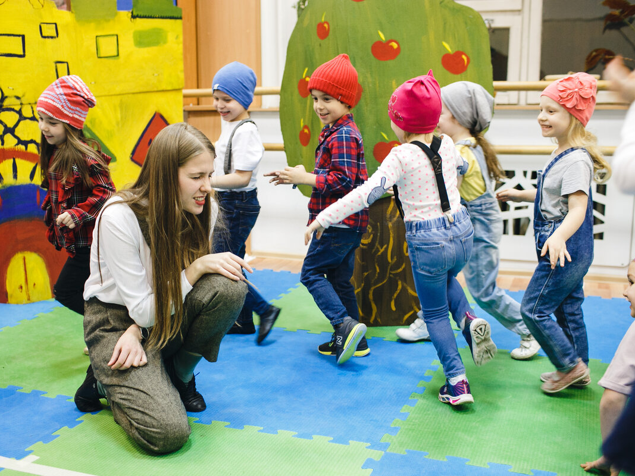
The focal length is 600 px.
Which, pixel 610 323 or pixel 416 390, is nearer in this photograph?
pixel 416 390

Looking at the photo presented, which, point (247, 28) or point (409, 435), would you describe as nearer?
point (409, 435)

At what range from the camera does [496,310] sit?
8.65ft

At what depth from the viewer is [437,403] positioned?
215cm

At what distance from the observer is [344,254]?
8.61 ft

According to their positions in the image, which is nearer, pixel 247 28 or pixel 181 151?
pixel 181 151

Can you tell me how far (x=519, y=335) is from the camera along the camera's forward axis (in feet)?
9.15

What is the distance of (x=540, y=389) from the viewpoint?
7.45 feet

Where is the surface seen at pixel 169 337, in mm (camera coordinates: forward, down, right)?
(1886, 316, -470)

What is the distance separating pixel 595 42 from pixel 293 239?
2.59 m

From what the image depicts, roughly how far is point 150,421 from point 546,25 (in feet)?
12.8

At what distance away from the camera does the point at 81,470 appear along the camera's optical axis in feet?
5.54

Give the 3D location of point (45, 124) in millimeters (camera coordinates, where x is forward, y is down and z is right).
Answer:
(2325, -445, -1067)

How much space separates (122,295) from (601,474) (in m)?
1.49

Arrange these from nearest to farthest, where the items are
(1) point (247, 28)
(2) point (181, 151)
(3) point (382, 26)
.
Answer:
(2) point (181, 151), (3) point (382, 26), (1) point (247, 28)

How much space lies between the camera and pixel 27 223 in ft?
11.1

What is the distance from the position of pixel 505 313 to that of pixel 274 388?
108 centimetres

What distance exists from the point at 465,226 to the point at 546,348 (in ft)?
1.75

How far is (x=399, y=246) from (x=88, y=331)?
1.57 m

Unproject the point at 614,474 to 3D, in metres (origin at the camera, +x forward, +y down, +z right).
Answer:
(1.60, 0.63, 0.79)

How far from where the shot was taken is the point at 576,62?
168 inches

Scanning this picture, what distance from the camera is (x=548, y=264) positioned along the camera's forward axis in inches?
82.4

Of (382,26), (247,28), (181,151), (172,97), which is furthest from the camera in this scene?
(247,28)
